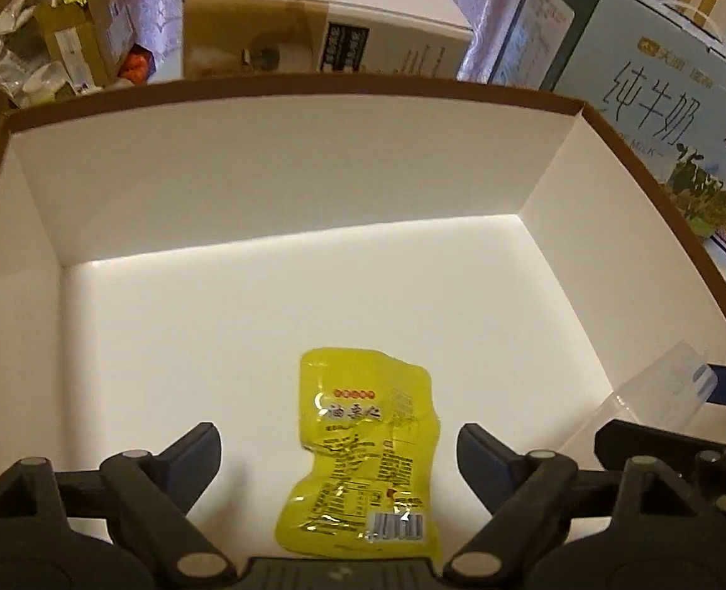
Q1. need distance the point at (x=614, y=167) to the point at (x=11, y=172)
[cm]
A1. 31.8 cm.

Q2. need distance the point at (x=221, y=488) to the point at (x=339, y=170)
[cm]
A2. 17.3 cm.

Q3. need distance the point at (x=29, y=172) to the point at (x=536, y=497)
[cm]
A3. 22.8 cm.

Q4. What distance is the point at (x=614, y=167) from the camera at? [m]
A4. 0.250 m.

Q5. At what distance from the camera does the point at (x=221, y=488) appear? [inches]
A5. 7.6 in.

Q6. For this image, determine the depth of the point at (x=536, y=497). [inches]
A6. 3.1 in.

